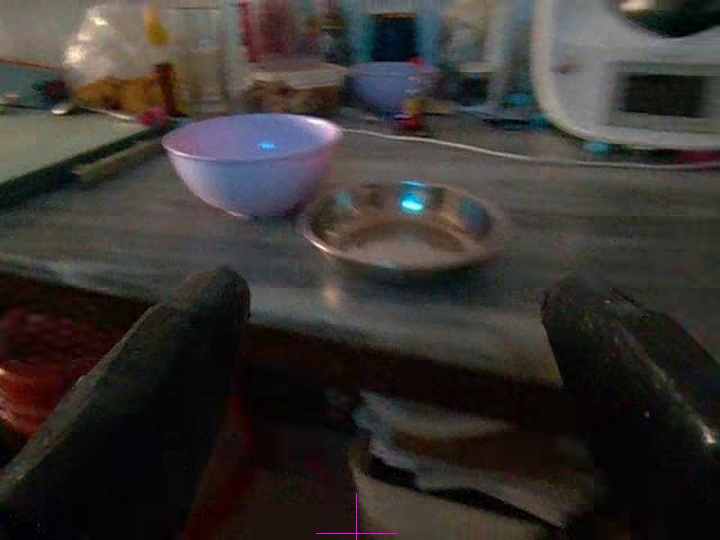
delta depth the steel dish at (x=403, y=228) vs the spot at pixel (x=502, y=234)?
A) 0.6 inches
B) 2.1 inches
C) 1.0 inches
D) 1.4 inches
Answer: B)
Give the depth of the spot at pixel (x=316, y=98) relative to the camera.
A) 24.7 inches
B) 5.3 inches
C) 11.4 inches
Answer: A)
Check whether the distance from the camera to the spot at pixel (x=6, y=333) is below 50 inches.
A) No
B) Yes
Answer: B)
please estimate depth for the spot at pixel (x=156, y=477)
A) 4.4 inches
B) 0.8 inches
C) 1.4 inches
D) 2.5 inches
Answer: D)
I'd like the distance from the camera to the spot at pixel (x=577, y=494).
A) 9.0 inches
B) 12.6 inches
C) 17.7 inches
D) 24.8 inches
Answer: D)
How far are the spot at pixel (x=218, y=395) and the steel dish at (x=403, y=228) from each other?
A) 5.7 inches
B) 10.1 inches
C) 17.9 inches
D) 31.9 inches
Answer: B)
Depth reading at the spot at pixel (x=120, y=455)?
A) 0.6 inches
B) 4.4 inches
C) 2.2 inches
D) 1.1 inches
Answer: C)
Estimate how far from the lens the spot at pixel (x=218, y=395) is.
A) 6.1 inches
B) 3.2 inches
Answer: B)
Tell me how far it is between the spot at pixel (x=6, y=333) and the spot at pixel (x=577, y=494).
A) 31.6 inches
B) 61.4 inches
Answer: A)
